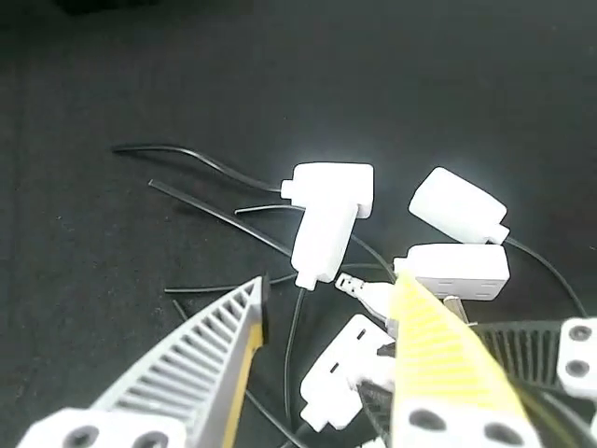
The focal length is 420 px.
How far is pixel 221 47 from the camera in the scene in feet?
1.135

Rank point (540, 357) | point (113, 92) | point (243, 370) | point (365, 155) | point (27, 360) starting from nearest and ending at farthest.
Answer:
point (243, 370) < point (540, 357) < point (27, 360) < point (365, 155) < point (113, 92)

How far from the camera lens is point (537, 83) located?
1.070ft

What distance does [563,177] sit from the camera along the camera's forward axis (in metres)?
0.282

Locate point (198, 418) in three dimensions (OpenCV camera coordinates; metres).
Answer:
(-0.016, 0.036, 0.077)

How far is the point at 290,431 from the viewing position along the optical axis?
20.6cm

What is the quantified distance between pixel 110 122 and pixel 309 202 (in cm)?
16.0

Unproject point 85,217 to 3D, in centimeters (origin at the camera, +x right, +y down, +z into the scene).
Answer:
(-12.6, -0.2, 26.5)

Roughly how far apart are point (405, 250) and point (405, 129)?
3.81 inches

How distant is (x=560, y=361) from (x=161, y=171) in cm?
24.1

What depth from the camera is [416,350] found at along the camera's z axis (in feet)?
0.299

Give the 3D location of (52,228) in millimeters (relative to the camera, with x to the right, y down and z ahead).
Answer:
(-144, 5, 261)

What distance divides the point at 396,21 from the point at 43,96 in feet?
0.948

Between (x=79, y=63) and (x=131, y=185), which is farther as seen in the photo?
(x=79, y=63)

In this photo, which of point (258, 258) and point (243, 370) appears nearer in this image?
point (243, 370)

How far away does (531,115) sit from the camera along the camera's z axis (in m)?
0.310

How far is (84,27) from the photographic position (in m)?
0.357

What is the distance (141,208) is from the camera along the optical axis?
0.268m

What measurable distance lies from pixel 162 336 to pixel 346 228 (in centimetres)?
11.5

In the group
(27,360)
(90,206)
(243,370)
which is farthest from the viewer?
(90,206)

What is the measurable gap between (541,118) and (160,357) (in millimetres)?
320

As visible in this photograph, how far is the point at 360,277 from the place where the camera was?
0.805 ft

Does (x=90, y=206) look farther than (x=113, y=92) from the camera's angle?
No
